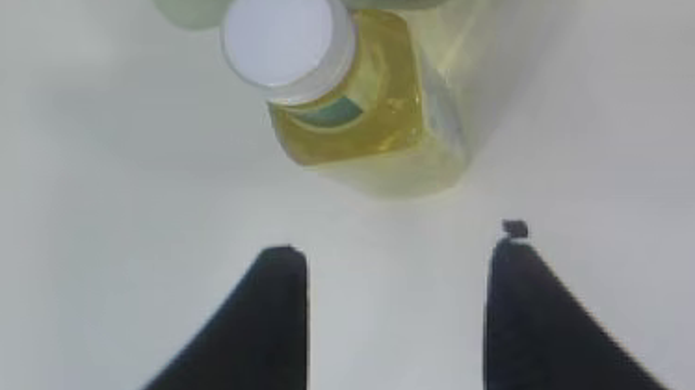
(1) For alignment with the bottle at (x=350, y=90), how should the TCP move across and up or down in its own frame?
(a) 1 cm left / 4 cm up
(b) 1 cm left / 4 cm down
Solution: (b)
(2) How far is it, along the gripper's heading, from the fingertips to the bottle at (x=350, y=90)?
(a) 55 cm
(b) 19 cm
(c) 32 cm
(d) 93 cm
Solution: (b)
